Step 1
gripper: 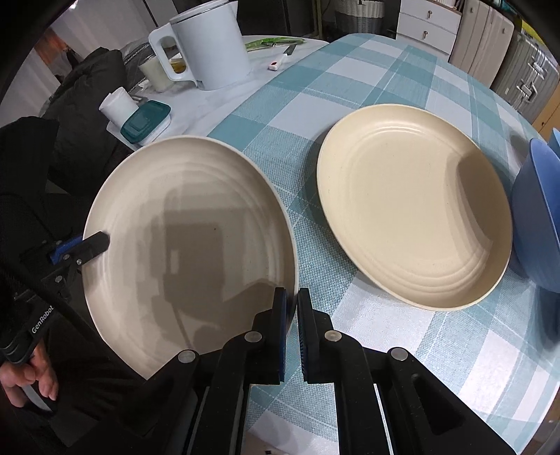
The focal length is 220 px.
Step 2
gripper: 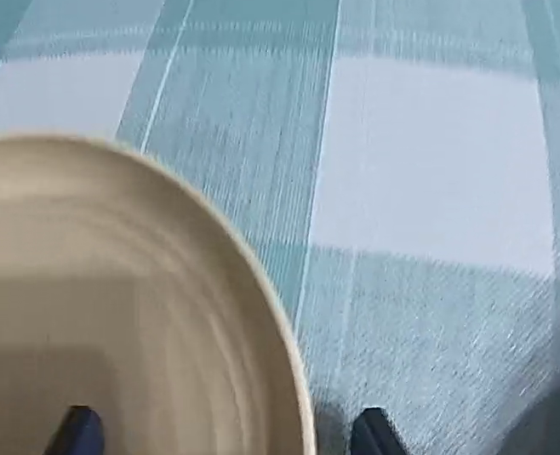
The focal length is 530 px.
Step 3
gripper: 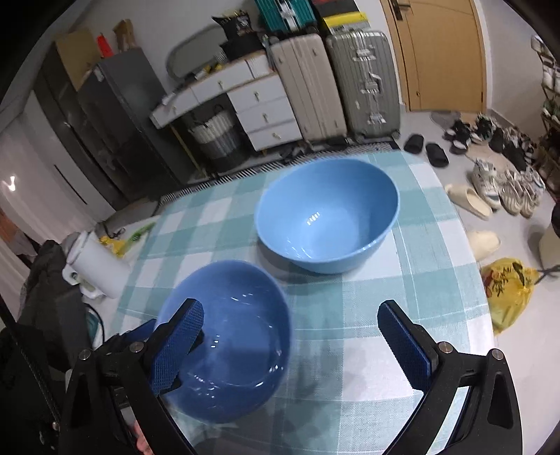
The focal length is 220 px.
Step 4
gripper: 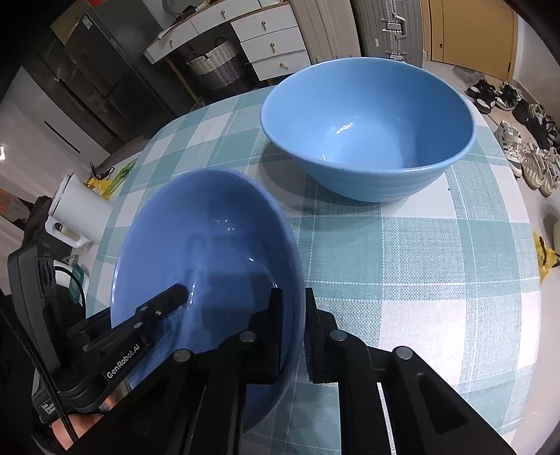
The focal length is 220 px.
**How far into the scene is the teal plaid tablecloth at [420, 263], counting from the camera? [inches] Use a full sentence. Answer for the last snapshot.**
The teal plaid tablecloth at [420, 263] has a depth from the camera of 6.0 in.

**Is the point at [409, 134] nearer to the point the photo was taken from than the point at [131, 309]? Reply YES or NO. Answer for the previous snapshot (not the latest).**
NO

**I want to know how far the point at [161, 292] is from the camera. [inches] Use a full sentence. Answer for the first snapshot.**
Measured from the camera, the point at [161, 292] is 6.0 in away.

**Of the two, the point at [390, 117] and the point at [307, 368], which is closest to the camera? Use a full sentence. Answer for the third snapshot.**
Looking at the point at [390, 117] and the point at [307, 368], what sits nearer the lens is the point at [307, 368].

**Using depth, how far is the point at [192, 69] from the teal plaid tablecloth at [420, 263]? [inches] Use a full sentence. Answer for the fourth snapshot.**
The straight-line distance between the point at [192, 69] and the teal plaid tablecloth at [420, 263] is 62.3 in.

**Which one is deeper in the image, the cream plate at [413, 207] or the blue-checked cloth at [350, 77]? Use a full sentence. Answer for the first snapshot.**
Between the cream plate at [413, 207] and the blue-checked cloth at [350, 77], the one that lies farther from the camera is the blue-checked cloth.

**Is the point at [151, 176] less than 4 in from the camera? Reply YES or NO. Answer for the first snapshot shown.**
NO

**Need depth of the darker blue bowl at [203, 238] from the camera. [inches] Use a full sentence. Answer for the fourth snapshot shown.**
The z-distance from the camera to the darker blue bowl at [203, 238] is 6.9 in.

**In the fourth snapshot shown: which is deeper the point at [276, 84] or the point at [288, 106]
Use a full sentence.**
Comparing the point at [288, 106] and the point at [276, 84], the more distant object is the point at [276, 84].

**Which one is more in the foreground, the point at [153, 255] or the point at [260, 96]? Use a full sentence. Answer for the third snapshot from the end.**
Of the point at [153, 255] and the point at [260, 96], nearest the camera position is the point at [153, 255].

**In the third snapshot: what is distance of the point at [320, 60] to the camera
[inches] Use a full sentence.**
The point at [320, 60] has a depth from the camera of 33.0 in.

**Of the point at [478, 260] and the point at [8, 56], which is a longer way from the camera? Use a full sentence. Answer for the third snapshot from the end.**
Depth comparison of the point at [478, 260] and the point at [8, 56]: the farther is the point at [8, 56].

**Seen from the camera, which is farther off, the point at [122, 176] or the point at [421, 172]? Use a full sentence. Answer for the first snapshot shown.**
Between the point at [421, 172] and the point at [122, 176], the one that lies farther from the camera is the point at [421, 172].

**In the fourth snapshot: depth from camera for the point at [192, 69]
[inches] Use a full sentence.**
As far as I can tell, the point at [192, 69] is 37.5 in from the camera.

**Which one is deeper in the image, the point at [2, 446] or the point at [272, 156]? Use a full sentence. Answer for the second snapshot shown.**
Between the point at [272, 156] and the point at [2, 446], the greater distance from the camera belongs to the point at [272, 156].

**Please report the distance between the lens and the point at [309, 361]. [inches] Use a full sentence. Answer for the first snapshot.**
The point at [309, 361] lies at roughly 2.8 in from the camera.

